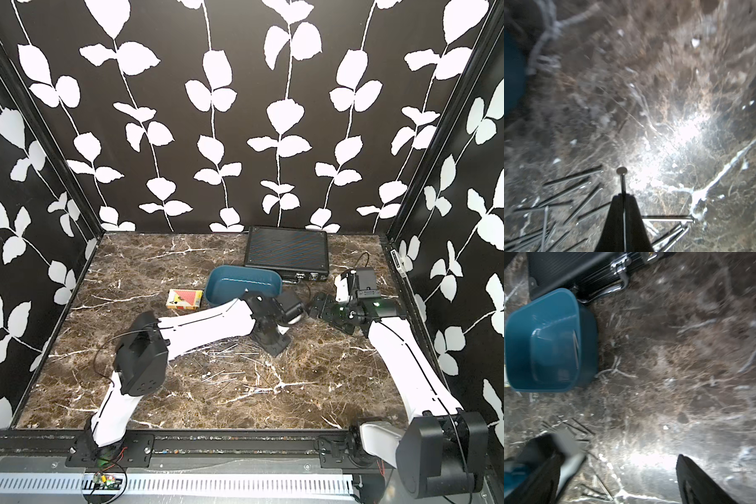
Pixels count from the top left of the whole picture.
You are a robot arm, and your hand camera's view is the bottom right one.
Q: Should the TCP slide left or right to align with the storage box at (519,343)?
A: Left.
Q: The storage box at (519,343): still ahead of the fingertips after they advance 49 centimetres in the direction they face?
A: Nope.
